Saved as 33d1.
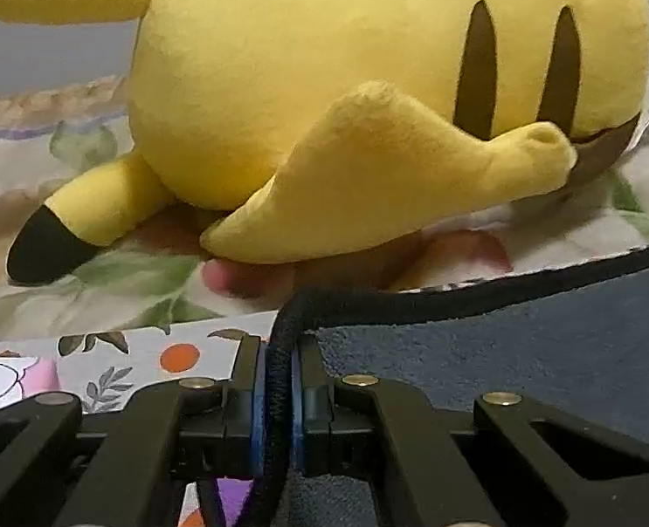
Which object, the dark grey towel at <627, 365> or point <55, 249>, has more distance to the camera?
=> point <55, 249>
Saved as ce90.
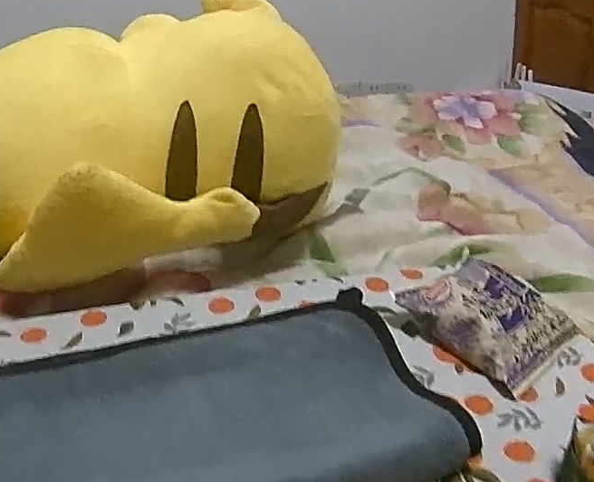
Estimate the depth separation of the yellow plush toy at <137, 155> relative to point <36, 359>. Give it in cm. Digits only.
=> 12.0
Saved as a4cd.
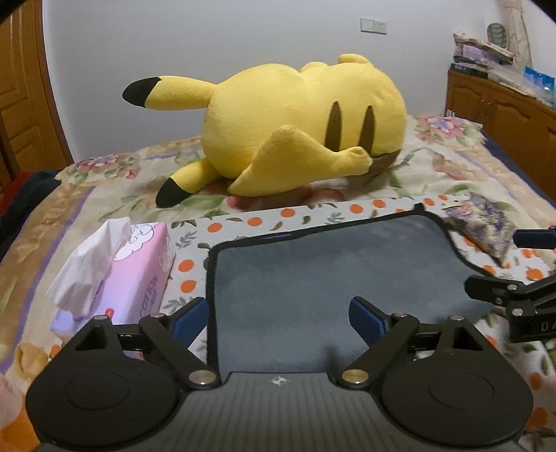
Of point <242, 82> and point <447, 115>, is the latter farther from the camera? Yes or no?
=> yes
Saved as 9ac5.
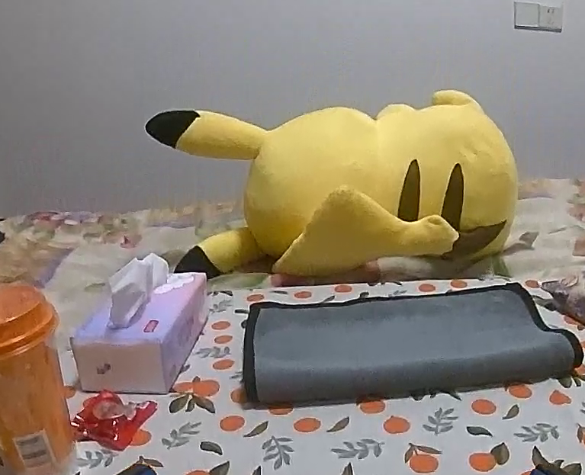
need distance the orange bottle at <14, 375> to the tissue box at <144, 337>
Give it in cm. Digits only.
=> 14.9
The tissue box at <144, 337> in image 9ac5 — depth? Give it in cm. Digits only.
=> 47.0
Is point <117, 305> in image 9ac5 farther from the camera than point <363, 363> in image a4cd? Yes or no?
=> yes
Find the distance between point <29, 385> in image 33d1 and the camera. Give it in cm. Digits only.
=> 23.8
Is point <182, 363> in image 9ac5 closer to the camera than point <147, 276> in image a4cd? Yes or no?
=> no
